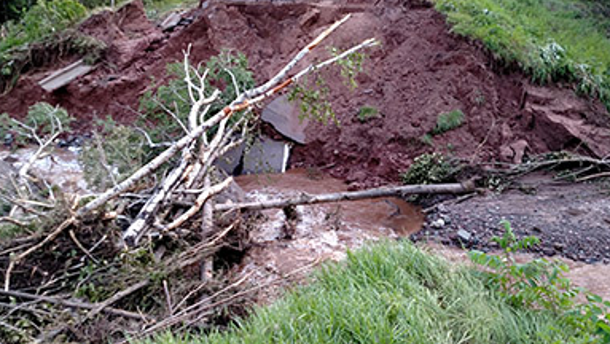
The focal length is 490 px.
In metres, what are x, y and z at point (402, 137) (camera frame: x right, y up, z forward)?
(1.65, 0.58, 8.14)

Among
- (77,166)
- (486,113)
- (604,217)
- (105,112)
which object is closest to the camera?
(604,217)

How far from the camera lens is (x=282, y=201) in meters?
5.79

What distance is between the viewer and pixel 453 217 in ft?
20.9

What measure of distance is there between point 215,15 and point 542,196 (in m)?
8.28

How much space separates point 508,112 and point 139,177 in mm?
5949

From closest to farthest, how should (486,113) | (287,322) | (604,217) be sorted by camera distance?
(287,322) → (604,217) → (486,113)

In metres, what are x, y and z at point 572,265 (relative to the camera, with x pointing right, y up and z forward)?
(2.92, -1.02, 5.17)

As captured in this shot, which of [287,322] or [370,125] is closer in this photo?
[287,322]

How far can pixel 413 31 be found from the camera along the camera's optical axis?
31.1 ft

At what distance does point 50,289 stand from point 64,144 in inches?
292

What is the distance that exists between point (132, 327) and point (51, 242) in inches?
47.4

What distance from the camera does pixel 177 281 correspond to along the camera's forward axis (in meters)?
4.39

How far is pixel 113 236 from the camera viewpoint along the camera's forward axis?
4445mm

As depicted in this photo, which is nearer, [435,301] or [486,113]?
[435,301]

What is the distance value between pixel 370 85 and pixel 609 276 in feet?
18.0

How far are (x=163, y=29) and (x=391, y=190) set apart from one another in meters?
9.12

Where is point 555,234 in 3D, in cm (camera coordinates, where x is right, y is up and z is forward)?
(298, -75, 564)

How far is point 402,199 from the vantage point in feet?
23.7

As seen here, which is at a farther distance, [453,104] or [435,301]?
[453,104]

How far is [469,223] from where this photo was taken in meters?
6.12

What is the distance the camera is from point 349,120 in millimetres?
8903

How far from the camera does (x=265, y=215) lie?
686cm
